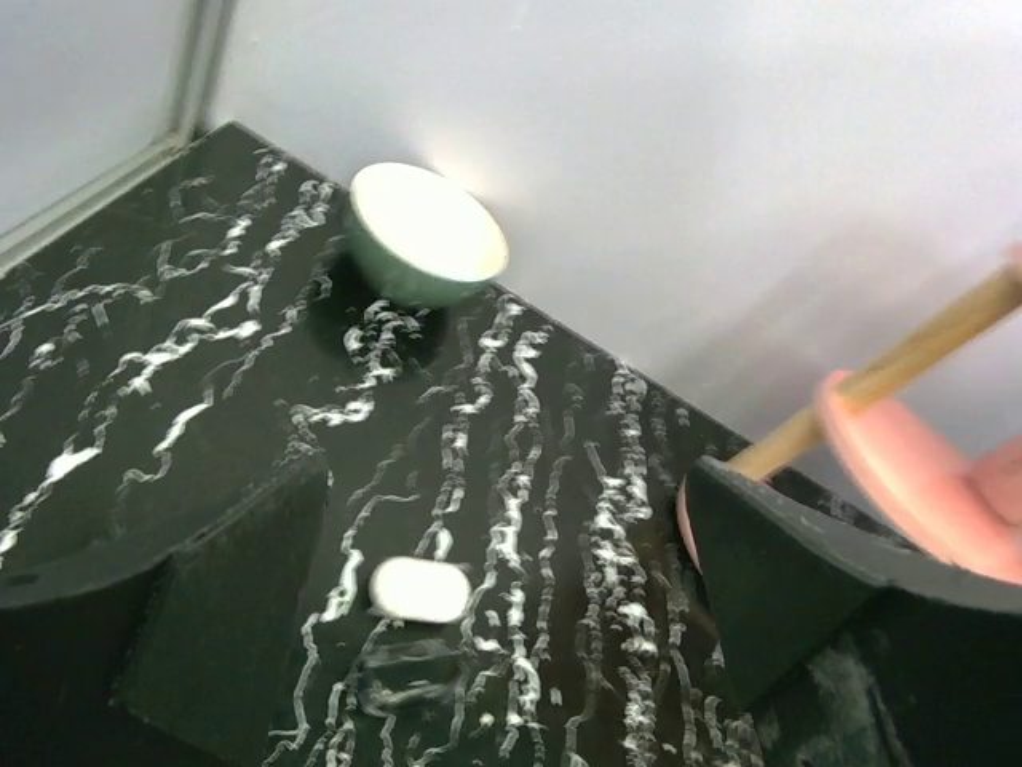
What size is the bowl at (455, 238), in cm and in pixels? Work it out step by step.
Real span: about 15.2 cm
Opposite edges: (367, 167), (466, 296)
Span in pixels = sqrt((466 - 367)^2 + (296 - 167)^2) = 163 px
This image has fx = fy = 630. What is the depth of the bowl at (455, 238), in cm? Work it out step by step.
Depth = focal length * real span / span in pixels = 630 * 15.2 / 163 = 58.7 cm
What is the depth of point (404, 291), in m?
0.563
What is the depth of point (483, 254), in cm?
60.9
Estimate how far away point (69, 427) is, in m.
0.372
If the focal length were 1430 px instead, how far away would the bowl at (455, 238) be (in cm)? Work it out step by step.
Depth = focal length * real span / span in pixels = 1430 * 15.2 / 163 = 133.3 cm
